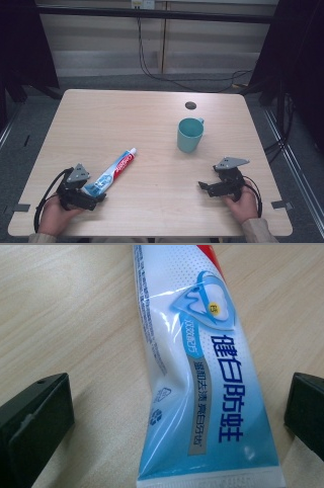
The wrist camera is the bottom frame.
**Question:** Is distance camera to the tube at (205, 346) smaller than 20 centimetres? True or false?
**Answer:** True.

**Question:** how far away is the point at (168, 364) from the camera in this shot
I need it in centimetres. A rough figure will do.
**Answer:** ~9 centimetres.

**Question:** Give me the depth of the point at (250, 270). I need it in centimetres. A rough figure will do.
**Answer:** ~15 centimetres.

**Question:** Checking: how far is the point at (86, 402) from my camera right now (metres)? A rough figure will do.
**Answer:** ~0.11 metres.

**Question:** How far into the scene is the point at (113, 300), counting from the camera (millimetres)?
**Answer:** ~134 millimetres.

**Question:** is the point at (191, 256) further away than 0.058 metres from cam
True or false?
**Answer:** True.

